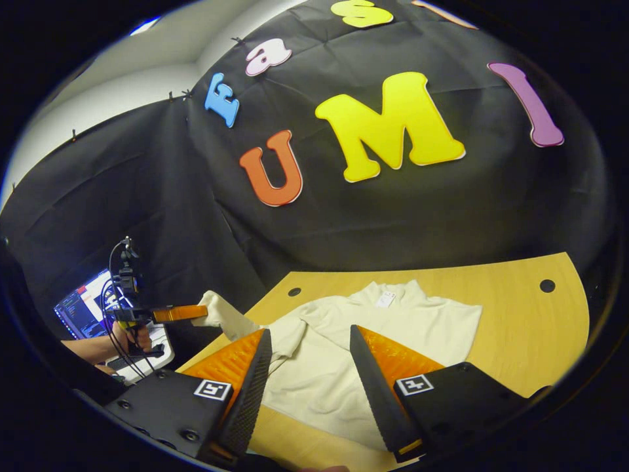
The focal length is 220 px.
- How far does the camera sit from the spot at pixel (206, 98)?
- 745 mm
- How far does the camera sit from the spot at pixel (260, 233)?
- 988 mm
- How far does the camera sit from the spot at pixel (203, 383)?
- 61 mm
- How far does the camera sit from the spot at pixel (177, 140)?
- 907 mm
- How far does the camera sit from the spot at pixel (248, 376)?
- 80 mm
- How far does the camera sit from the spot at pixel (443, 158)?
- 444 mm
